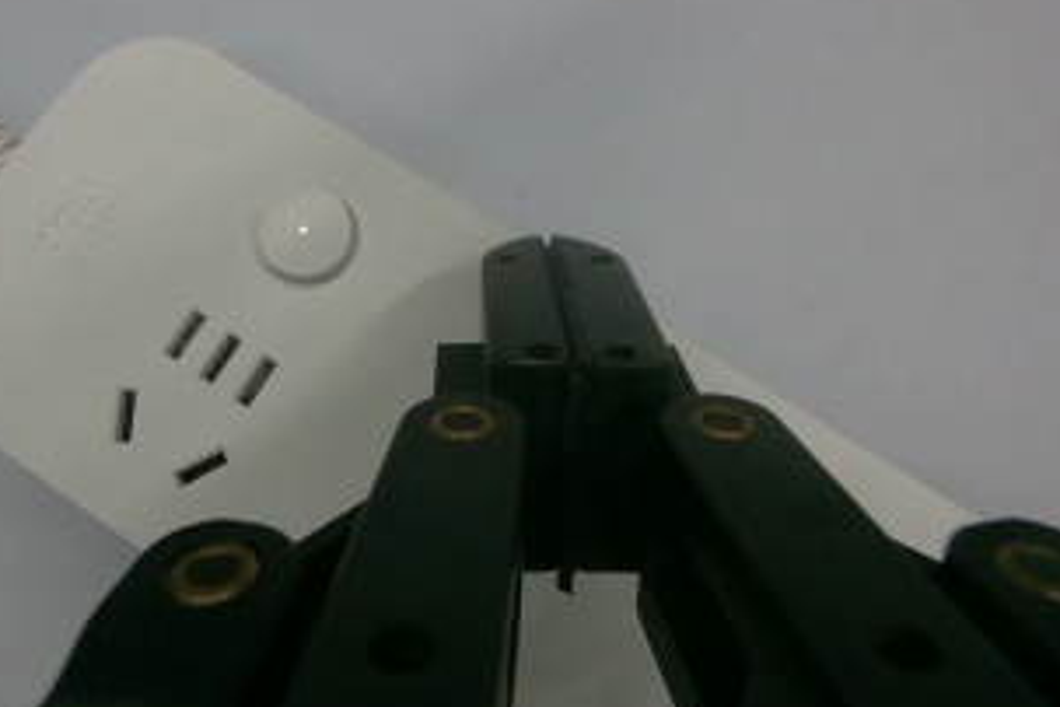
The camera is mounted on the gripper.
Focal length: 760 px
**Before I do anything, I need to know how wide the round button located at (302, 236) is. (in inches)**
0.6

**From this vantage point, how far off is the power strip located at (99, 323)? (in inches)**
4.4

